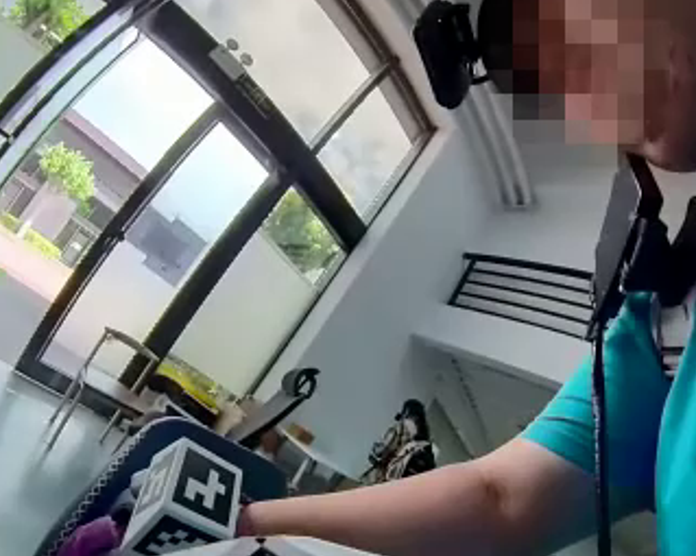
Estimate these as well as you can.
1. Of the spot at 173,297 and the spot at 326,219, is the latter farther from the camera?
Yes.
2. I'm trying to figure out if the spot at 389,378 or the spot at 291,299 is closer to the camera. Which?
The spot at 291,299.
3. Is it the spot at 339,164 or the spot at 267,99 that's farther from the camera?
The spot at 339,164.
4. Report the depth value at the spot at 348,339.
3.09 m.
